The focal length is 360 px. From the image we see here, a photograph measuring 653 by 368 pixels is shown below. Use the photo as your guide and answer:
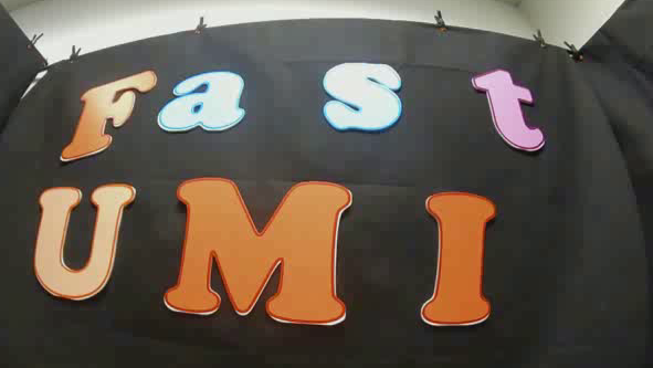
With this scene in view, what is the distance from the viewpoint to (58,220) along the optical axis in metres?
0.652

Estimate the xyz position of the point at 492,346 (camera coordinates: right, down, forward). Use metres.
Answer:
(0.323, 0.323, 0.545)

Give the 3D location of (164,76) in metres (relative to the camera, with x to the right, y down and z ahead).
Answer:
(-0.437, -0.360, 0.882)

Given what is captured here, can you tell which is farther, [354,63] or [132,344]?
[354,63]

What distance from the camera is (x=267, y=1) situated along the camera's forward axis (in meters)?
1.185

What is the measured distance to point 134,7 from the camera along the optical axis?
3.845 ft

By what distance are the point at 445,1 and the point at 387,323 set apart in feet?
4.749

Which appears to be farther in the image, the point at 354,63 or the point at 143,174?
the point at 354,63

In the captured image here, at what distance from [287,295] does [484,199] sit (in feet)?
1.450

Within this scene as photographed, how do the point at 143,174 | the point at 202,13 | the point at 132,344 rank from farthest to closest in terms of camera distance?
the point at 202,13 > the point at 143,174 > the point at 132,344

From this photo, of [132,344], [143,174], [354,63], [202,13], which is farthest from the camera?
[202,13]

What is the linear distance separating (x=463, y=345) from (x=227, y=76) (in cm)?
88.4

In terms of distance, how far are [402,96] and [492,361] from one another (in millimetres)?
673

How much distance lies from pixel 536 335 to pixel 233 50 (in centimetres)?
107.5

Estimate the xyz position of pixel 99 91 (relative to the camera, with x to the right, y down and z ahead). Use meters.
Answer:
(-0.656, -0.349, 0.876)

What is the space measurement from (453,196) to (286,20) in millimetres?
758

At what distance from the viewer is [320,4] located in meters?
1.194

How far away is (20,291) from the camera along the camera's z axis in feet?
1.838

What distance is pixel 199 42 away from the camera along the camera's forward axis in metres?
0.949

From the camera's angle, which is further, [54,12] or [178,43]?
[54,12]

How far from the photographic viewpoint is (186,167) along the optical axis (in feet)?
2.391

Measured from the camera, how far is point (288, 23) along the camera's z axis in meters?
0.971

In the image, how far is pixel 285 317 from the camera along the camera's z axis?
1.943ft
